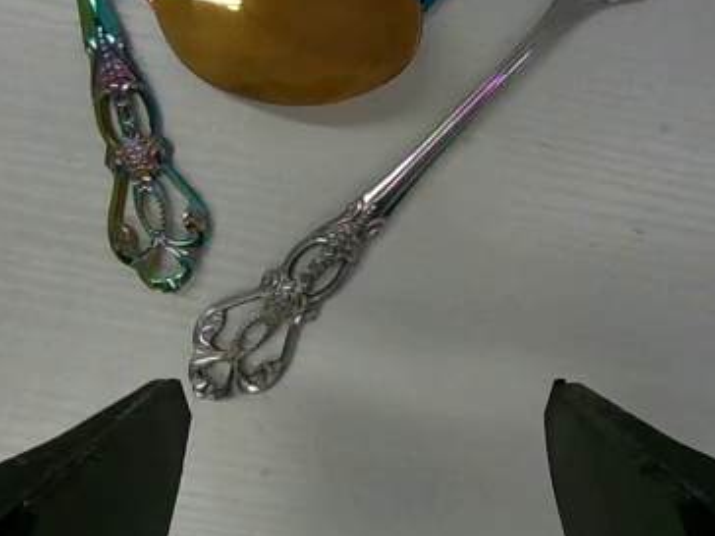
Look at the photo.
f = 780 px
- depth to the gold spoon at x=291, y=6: 0.165 m
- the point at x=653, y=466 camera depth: 0.096 m
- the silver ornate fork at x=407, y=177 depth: 0.193 m
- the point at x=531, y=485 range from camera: 0.205 m
